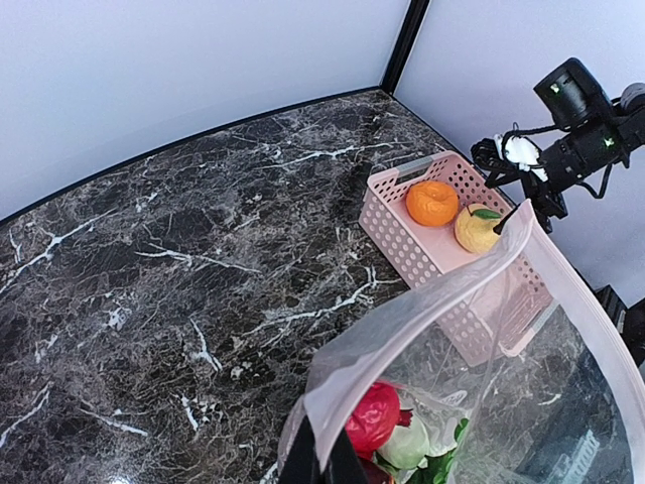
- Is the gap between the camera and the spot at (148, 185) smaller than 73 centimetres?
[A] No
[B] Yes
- [B] Yes
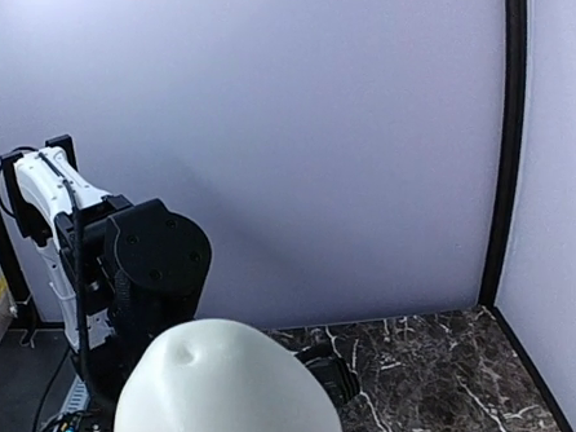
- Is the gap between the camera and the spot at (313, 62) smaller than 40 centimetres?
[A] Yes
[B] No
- [B] No
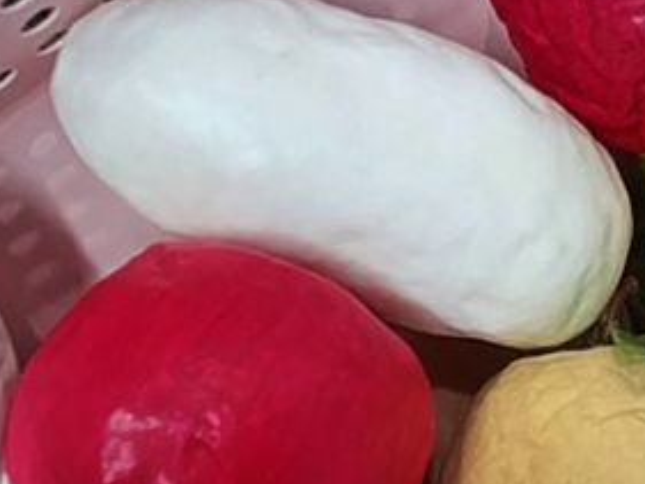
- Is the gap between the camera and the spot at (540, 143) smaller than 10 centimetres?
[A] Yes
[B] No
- [B] No
